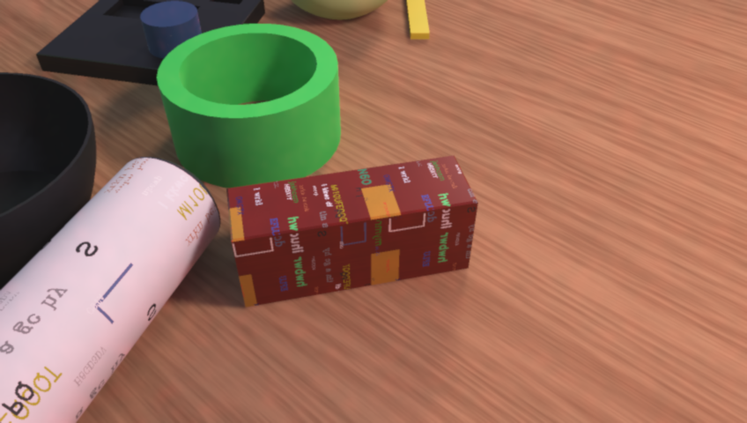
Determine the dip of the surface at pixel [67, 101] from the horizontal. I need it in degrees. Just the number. 80
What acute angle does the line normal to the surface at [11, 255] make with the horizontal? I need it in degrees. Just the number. 19
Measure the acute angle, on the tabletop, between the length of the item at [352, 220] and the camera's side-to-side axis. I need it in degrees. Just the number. 13
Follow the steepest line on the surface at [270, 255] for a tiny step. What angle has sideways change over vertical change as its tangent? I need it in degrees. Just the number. 0
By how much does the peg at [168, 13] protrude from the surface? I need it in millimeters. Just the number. 23
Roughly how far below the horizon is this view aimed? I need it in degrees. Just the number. 43
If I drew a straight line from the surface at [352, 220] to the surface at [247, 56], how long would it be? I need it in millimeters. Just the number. 172
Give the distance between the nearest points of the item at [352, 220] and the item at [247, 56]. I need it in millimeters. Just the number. 47
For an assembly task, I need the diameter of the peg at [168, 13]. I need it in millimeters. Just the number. 37
